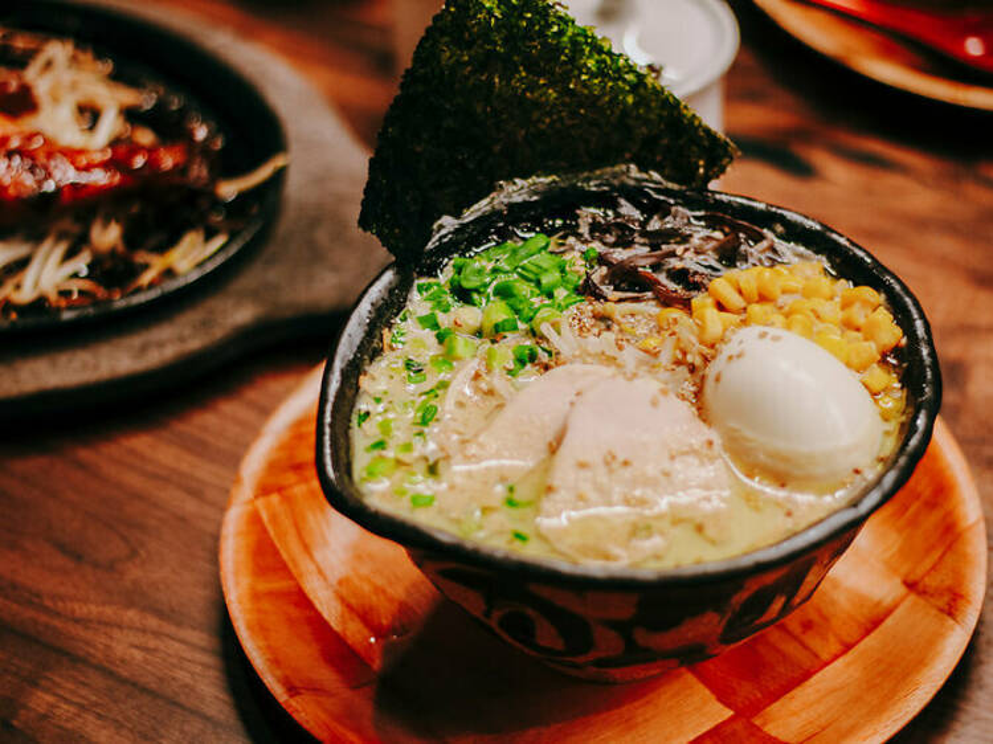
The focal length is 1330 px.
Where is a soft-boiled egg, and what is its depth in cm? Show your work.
Location: (789, 409)
Opposite edges: (714, 360), (871, 462)
Size in pixels = √((871 − 714)² + (462 − 360)²) = 187 px
Actual size ≈ 5.3 cm
Distance from the camera = focal length × actual size / size in pixels = 1330 × 5.3 / 187 = 37.7 cm
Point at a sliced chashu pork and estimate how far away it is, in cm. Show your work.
Location: (632, 474)
Opposite edges: (550, 540), (699, 418)
Size in pixels = √((699 − 550)² + (540 − 418)²) = 193 px
Actual size ≈ 5.3 cm
Distance from the camera = focal length × actual size / size in pixels = 1330 × 5.3 / 193 = 36.5 cm
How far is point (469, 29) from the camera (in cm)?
44.1
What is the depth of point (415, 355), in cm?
41.8
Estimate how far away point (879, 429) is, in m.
0.38
